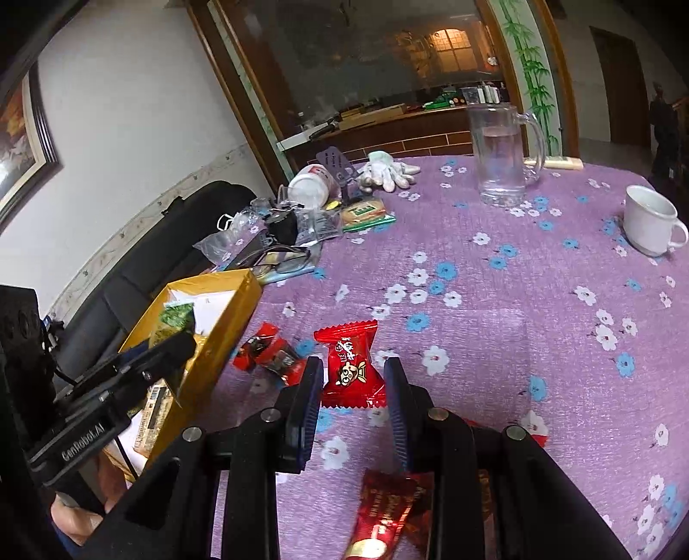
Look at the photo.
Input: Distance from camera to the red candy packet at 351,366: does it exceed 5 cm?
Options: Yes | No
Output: Yes
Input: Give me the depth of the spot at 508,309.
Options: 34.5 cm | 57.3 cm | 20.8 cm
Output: 20.8 cm
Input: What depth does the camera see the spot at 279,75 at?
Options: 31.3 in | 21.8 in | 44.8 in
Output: 44.8 in
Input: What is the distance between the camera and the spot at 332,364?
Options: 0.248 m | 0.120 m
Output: 0.120 m
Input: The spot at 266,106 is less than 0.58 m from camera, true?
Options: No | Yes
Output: No
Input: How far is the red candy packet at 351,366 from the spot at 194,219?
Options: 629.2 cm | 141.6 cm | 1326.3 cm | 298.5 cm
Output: 141.6 cm
